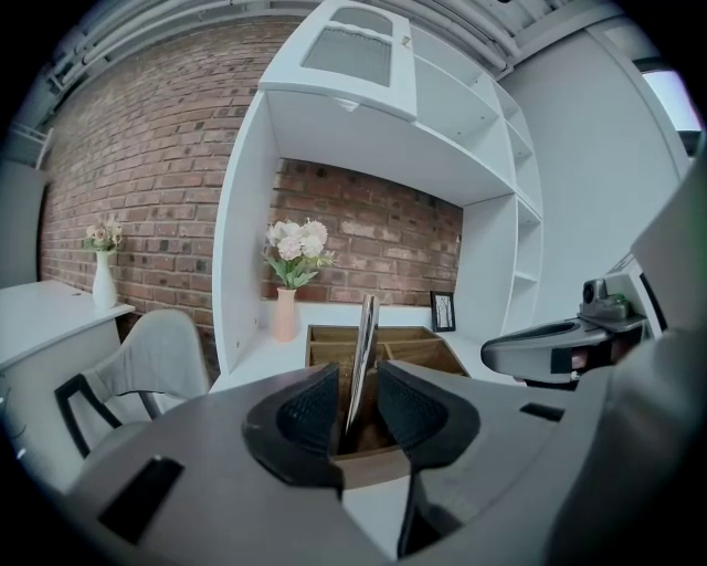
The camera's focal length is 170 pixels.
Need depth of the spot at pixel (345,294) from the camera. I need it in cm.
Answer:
58.1 centimeters
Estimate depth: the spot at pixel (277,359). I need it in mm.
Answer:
308 millimeters
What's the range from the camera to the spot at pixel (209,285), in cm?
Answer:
46.1 centimeters
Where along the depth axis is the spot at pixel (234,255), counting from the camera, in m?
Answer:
0.246 meters
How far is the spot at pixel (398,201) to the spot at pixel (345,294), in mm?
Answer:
402 millimeters
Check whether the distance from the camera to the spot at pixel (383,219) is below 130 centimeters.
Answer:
Yep
